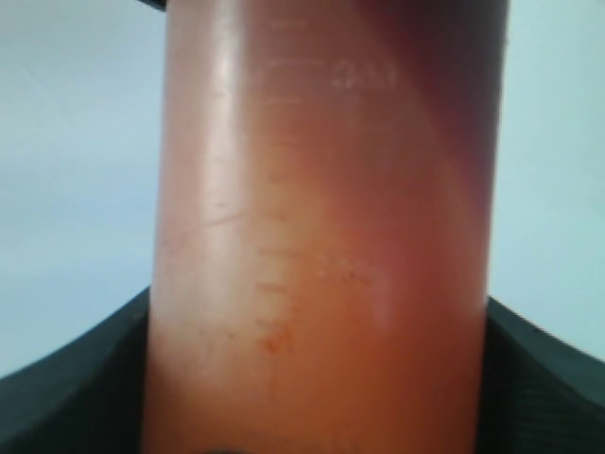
Let me know the depth of point (514, 111).
Options: 5 inches | 8 inches | 13 inches
=> 13 inches
Point (67, 229) is further than point (245, 96) by how much?
Options: 22 inches | 13 inches
=> 13 inches
Which is farther from the spot the photo was taken from, point (594, 172) or point (237, 288)?
Options: point (237, 288) | point (594, 172)
=> point (594, 172)
depth of point (534, 208)
Options: 29 inches | 16 inches
=> 16 inches
What's the depth of point (561, 139) in this frame?
Options: 21 inches | 13 inches
=> 13 inches
Kindly provide the distance between point (245, 96) and point (514, 111).
Options: 6 inches | 12 inches
=> 12 inches
